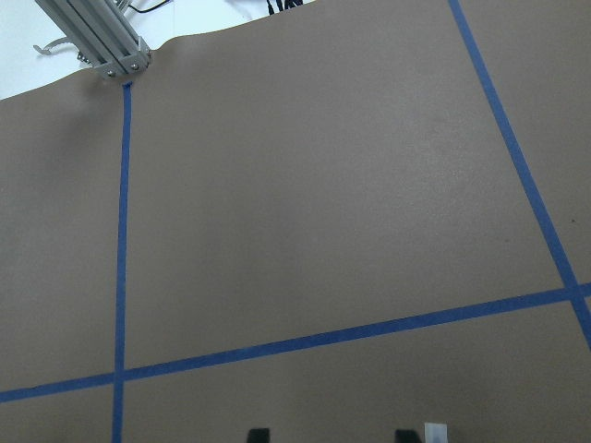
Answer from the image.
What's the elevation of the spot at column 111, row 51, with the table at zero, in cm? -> 4.0
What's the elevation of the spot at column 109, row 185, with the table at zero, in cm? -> 0.0
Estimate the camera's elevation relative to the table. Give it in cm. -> 36.9
